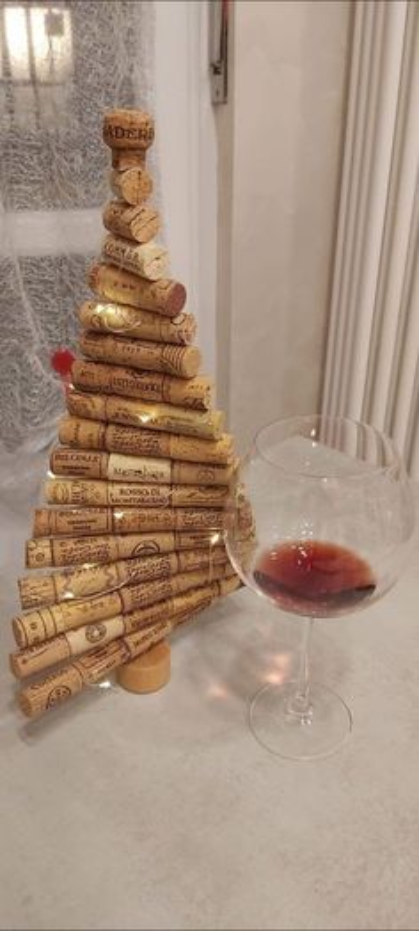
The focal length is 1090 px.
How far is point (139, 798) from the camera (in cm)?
69.1
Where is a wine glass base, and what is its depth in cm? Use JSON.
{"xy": [299, 727], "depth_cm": 74.7}
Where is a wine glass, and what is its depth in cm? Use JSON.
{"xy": [315, 551], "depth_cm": 77.5}
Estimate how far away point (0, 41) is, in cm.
102.7
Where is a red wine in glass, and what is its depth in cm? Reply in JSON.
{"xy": [315, 578], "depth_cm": 74.4}
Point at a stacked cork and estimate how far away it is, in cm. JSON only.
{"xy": [123, 462], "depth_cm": 77.7}
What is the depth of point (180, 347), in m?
0.76
